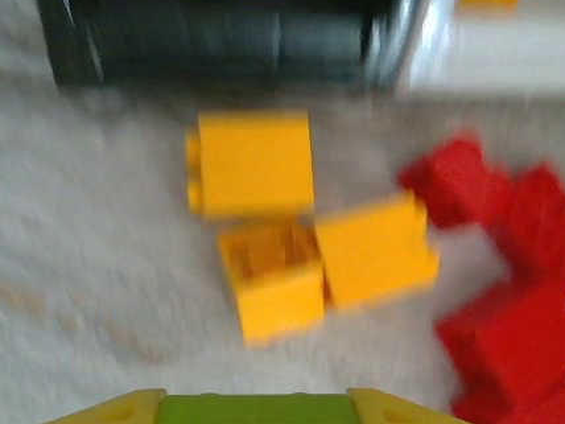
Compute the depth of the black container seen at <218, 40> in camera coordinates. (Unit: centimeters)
about 17.4 cm
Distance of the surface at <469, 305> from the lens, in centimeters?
about 21.5 cm
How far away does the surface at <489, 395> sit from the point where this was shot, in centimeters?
about 20.0 cm
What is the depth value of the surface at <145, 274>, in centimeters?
about 19.6 cm
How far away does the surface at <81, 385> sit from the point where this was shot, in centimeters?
about 18.6 cm
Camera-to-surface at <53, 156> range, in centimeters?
about 19.5 cm
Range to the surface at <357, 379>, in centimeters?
about 20.7 cm
